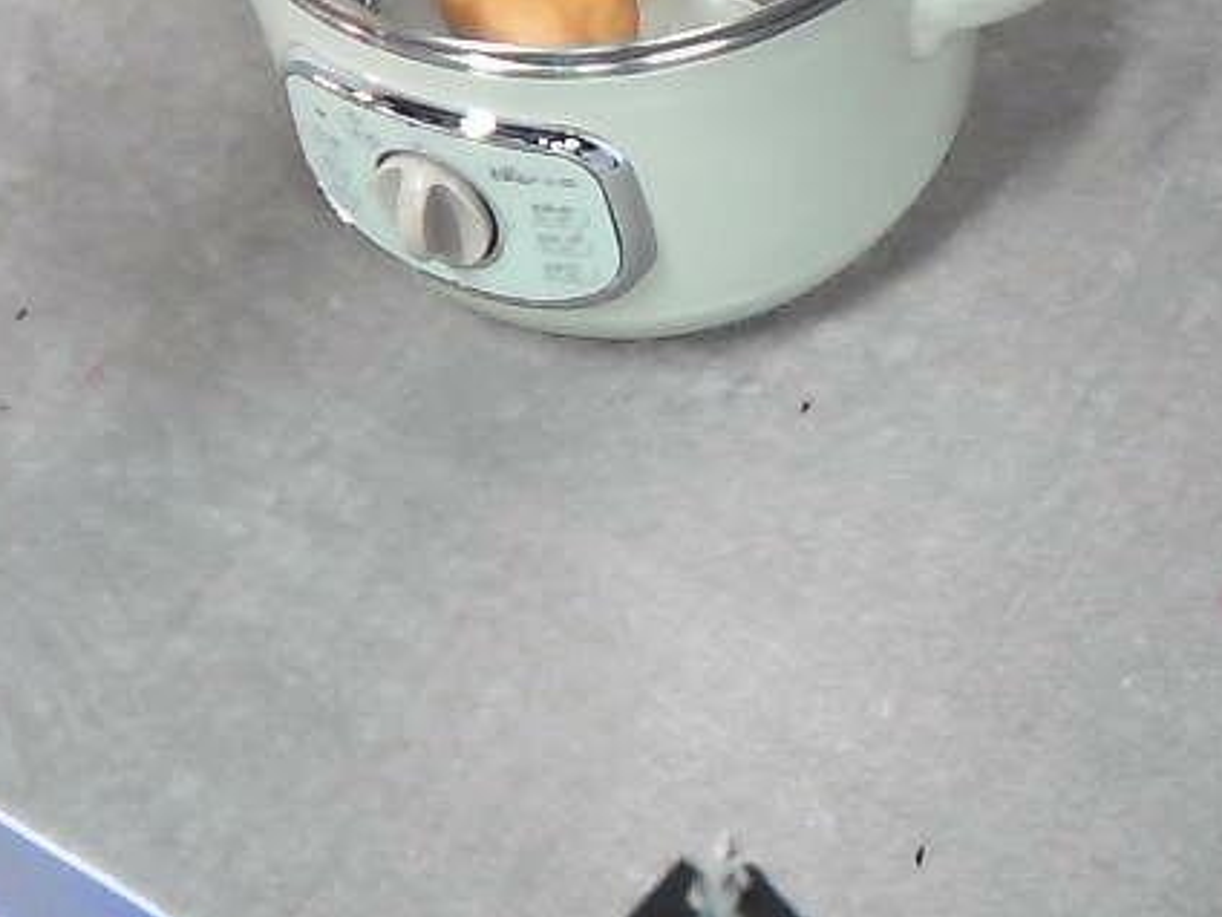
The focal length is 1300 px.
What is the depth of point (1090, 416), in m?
0.45
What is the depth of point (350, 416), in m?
0.47
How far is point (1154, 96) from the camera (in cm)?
50.0
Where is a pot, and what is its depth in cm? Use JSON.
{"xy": [675, 180], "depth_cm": 38.1}
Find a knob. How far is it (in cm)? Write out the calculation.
Pixel: (436, 209)
Edge pixels: (406, 153), (467, 267)
Size in the image = √((467 - 406)² + (267 - 153)²) = 129 px
Real size ≈ 3.7 cm
Depth = focal length × real size / size in the image = 1300 × 3.7 / 129 = 37.3 cm
